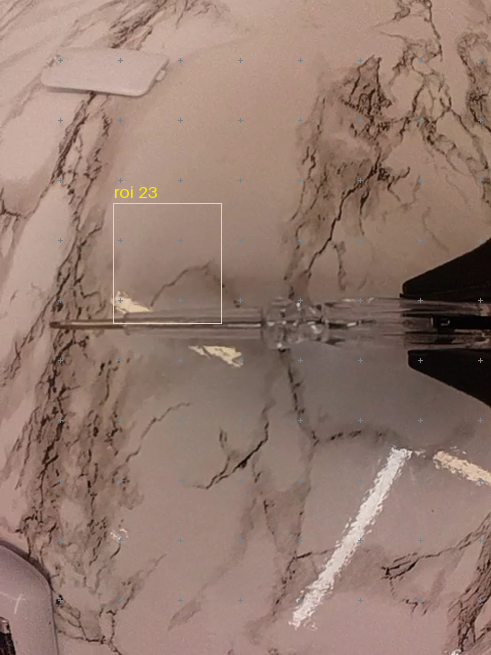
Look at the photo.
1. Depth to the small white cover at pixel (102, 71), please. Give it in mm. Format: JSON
{"result_mm": 118}
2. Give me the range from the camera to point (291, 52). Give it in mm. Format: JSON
{"result_mm": 116}
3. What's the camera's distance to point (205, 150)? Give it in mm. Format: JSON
{"result_mm": 113}
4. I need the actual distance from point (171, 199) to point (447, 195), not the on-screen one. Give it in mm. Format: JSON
{"result_mm": 98}
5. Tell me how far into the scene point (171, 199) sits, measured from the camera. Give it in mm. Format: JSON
{"result_mm": 112}
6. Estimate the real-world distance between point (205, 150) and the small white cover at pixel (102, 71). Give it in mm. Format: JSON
{"result_mm": 72}
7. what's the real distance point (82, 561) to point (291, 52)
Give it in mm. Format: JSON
{"result_mm": 220}
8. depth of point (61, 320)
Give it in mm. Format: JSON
{"result_mm": 111}
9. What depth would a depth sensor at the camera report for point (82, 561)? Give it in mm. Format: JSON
{"result_mm": 103}
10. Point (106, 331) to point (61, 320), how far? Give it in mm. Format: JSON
{"result_mm": 19}
